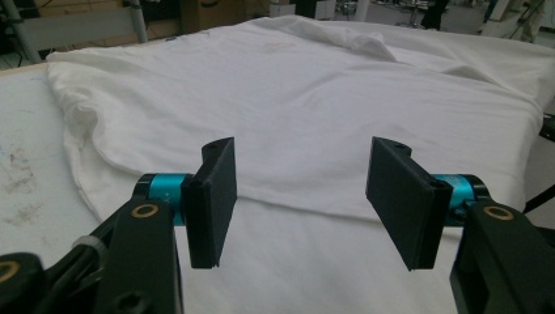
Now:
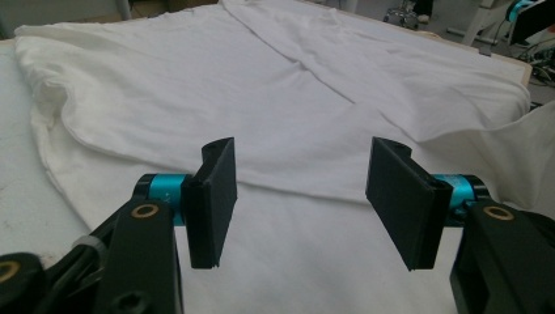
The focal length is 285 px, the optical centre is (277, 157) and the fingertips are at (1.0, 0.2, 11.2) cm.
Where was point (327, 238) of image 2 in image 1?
[343, 256]
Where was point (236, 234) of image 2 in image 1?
[256, 252]
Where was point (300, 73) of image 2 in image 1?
[313, 93]
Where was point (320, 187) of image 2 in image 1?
[334, 206]
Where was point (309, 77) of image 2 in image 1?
[322, 97]
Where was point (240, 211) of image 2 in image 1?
[258, 227]
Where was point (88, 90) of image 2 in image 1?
[114, 113]
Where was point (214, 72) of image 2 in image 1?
[230, 93]
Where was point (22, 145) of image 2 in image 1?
[56, 166]
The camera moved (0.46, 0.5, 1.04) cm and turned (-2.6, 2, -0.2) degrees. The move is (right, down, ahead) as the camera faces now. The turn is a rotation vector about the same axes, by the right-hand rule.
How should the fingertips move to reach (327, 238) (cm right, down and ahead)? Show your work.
Match in image 1: (343, 256)
Lens distortion: small
Corrected for the turn = (343, 256) rotated by (2.6, -2, 0.2) degrees = (331, 241)
Parallax in x = 331 - 327 = 4 px, too small to triangulate
Depth by eye ≈ 17.2 cm
Right of the camera = (x - centre x) * depth / focal length = (327 - 277) * 17.2 / 285 = 3.0 cm
Down from the camera = (y - centre y) * depth / focal length = (238 - 157) * 17.2 / 285 = 4.9 cm
From the fingertips = (right, down, depth) - fingertips = (3.0, 4.9, 17.2) - (1.0, 0.2, 11.2) = (2.0, 4.7, 6.0) cm
Would closing now pinch that exact spot? no
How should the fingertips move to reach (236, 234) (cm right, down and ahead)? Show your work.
Match in image 1: (256, 252)
Lens distortion: small
Corrected for the turn = (256, 252) rotated by (2.6, -2, 0.2) degrees = (246, 238)
Parallax in x = 246 - 236 = 10 px
Pixels from centre = 246 - 277 = -31 px
Depth = (focal length * move right - pixels from centre * move ahead) / parallax = (285 * 0.46 - (-31) * 1.04) / 10 = (131.1 - (-32.24)) / 10 = 163.34 / 10 = 16.3 cm
Right of the camera = (x - centre x) * depth / focal length = (236 - 277) * 16.3 / 285 = -2.3 cm
Down from the camera = (y - centre y) * depth / focal length = (234 - 157) * 16.3 / 285 = 4.4 cm
From the fingertips = (right, down, depth) - fingertips = (-2.3, 4.4, 16.3) - (1.0, 0.2, 11.2) = (-3.3, 4.2, 5.1) cm
Would closing now pinch that exact spot? no
